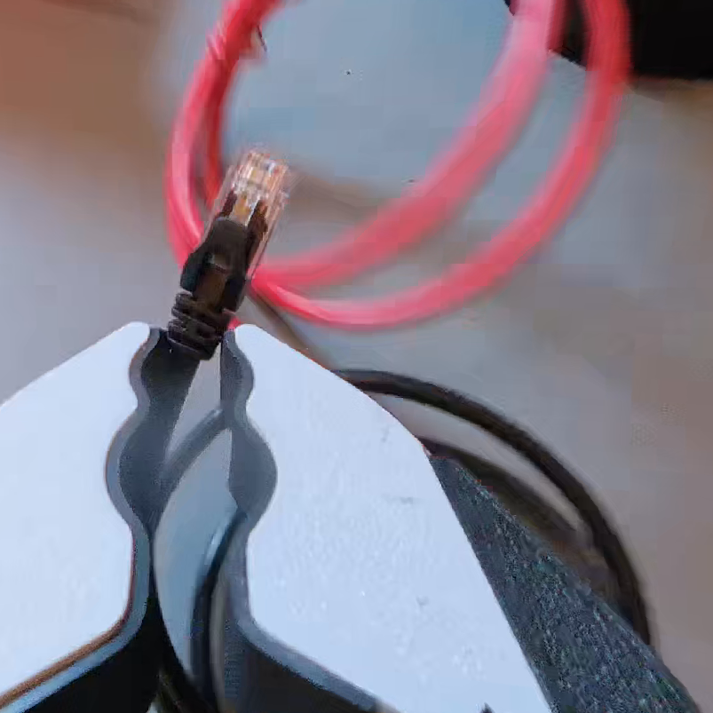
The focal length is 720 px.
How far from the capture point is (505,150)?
286 millimetres

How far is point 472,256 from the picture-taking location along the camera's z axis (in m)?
0.260

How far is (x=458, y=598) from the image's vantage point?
0.258 ft

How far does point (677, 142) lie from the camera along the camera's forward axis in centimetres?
31.8

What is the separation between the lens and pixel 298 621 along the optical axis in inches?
2.83

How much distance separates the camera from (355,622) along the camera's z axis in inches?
2.89

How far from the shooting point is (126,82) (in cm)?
23.7

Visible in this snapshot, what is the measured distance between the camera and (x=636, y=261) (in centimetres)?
28.4

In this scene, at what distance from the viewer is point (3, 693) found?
0.058 meters
